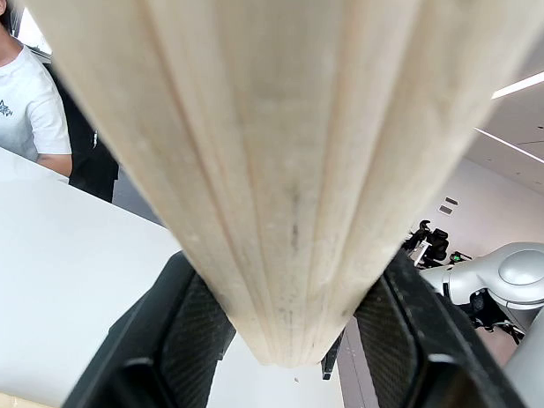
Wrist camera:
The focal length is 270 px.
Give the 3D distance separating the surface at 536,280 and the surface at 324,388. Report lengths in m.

0.317

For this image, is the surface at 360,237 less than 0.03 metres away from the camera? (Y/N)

N

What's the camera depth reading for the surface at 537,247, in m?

0.248

